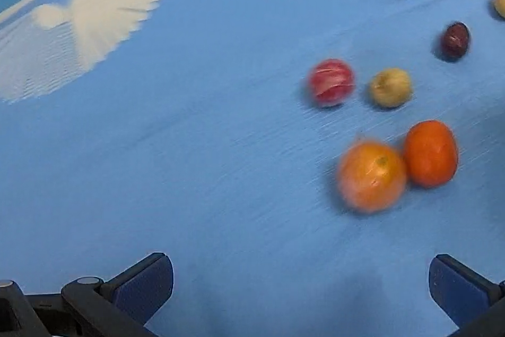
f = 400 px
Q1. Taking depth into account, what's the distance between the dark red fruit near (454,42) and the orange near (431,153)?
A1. roughly 9.8 cm

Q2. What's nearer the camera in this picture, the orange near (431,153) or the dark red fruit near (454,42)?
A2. the orange

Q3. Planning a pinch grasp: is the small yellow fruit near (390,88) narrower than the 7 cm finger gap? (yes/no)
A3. yes

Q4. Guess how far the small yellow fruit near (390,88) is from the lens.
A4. roughly 24.4 cm

